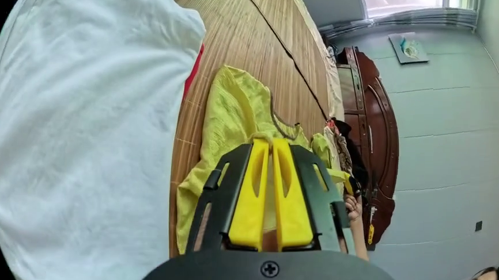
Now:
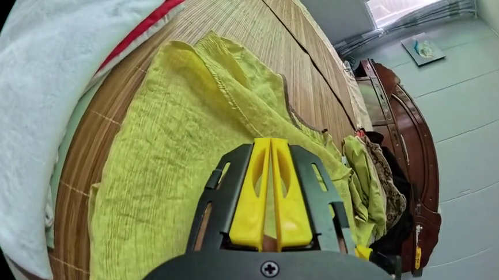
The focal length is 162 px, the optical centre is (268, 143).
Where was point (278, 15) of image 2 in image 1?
[270, 22]
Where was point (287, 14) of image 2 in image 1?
[279, 13]
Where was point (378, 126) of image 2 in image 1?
[349, 115]
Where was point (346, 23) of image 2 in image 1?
[337, 9]
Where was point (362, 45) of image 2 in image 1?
[349, 31]
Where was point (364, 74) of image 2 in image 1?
[345, 61]
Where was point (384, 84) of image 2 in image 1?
[363, 74]
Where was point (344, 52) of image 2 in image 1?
[330, 36]
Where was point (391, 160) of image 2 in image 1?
[353, 150]
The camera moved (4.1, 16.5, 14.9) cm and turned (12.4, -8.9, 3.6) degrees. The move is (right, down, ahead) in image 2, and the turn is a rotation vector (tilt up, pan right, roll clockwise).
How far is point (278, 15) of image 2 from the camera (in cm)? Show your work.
Match in image 1: (270, 22)
Lens distortion: too large to triangulate
Depth ≈ 65.2 cm
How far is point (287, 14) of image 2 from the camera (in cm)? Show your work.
Match in image 1: (279, 13)
Lens distortion: too large to triangulate
Depth ≈ 79.1 cm
